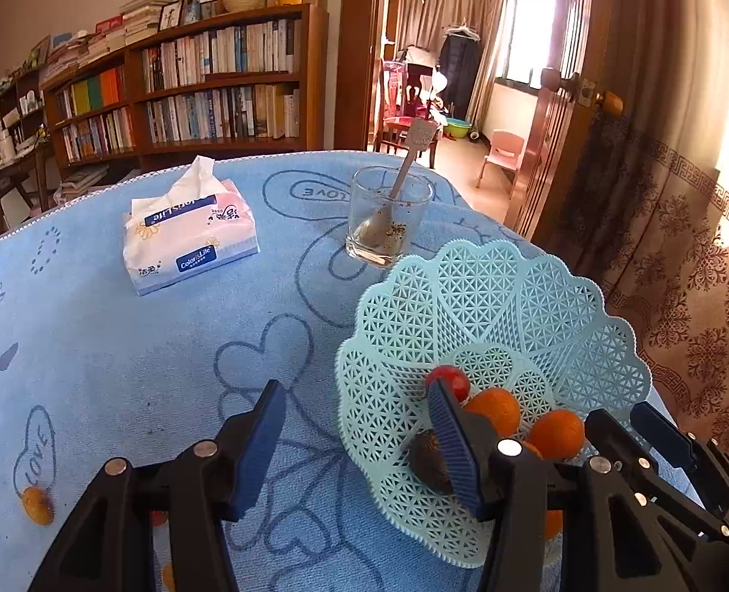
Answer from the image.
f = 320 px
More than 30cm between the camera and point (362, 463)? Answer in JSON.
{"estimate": false}
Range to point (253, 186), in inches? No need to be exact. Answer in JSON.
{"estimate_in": 14}
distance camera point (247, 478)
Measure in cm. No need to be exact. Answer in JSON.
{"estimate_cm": 7}
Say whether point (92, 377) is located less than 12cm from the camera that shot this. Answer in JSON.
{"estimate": false}
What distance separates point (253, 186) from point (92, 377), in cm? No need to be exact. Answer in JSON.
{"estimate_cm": 28}
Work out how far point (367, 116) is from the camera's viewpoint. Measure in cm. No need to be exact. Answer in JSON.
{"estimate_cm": 116}
